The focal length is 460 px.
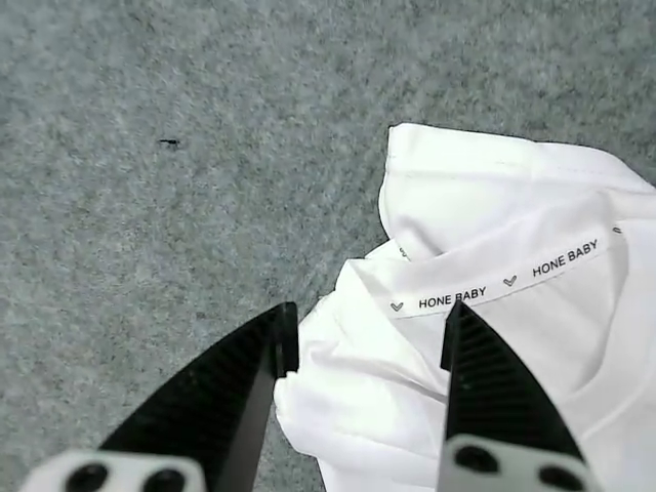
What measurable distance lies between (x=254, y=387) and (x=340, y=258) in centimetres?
11.2

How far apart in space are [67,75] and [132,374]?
0.137 metres

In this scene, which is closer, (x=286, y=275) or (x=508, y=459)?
(x=508, y=459)

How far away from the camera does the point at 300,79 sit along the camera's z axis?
0.653 ft

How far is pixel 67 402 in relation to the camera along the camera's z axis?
220mm

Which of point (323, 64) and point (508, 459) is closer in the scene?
point (508, 459)

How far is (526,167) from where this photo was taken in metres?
0.181

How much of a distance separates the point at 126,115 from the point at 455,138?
14.1 cm

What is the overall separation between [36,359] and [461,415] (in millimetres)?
207

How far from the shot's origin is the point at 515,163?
0.182 meters

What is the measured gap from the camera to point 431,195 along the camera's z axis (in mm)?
186

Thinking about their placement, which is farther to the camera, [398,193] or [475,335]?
[398,193]

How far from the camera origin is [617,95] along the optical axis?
0.194 metres

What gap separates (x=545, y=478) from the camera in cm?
7.2

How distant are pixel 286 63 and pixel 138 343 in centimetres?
14.2

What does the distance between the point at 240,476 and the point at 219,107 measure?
0.512ft

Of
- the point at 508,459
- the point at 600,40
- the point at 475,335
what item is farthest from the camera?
the point at 600,40

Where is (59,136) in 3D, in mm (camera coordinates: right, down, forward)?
(-113, -46, 207)

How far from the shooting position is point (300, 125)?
0.201 meters

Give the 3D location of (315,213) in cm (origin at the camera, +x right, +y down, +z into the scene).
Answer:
(0.0, -1.2, 20.4)

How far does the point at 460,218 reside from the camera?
183mm

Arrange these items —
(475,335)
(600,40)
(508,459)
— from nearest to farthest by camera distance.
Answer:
(508,459) → (475,335) → (600,40)

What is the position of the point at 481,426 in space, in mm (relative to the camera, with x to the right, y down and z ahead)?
(30, 33, 84)
